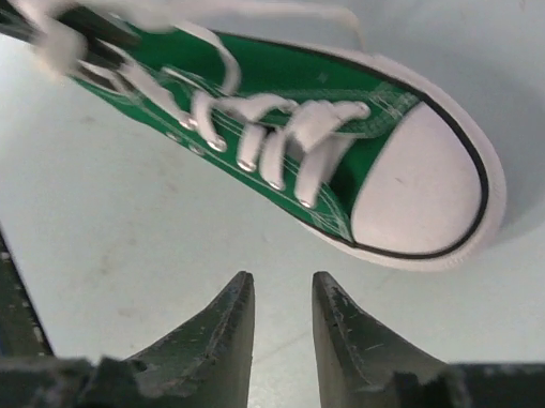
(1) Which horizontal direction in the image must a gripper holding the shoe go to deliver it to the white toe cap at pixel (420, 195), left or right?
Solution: right
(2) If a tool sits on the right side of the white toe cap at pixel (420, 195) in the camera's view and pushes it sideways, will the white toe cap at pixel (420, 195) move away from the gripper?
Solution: no
